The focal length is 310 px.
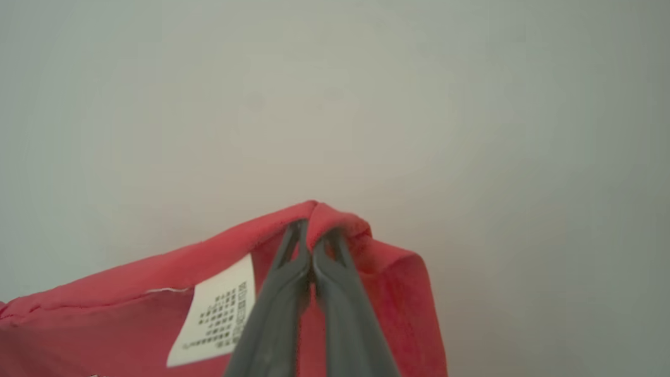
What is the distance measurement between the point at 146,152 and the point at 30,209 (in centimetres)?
23.4

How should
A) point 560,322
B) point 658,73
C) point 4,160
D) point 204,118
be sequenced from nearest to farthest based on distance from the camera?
point 658,73 < point 560,322 < point 204,118 < point 4,160

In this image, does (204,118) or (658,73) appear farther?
(204,118)

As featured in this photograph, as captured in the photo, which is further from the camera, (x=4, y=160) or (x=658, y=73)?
(x=4, y=160)

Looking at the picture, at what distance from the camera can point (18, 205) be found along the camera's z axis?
418 mm

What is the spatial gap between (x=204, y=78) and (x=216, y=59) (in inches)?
0.93

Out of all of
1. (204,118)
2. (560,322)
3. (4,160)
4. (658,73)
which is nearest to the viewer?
(658,73)

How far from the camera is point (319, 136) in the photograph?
1.028 feet

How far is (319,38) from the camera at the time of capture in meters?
0.29

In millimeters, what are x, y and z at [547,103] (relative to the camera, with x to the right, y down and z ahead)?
(173, -69, 258)

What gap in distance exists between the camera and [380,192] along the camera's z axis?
1.020ft

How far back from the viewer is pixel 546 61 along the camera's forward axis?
0.833 feet

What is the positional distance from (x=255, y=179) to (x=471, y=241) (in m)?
0.23

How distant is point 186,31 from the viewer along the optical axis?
31.4 centimetres

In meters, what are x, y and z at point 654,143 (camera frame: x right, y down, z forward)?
(0.225, -0.032, 0.217)

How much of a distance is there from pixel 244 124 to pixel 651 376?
0.45m

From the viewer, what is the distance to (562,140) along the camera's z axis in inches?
9.97

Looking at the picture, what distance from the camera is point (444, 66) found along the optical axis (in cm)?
27.4

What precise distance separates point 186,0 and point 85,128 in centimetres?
20.1

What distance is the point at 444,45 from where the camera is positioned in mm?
270

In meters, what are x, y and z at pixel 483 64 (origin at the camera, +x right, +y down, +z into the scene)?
(0.123, -0.103, 0.266)

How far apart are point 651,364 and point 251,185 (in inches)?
16.37
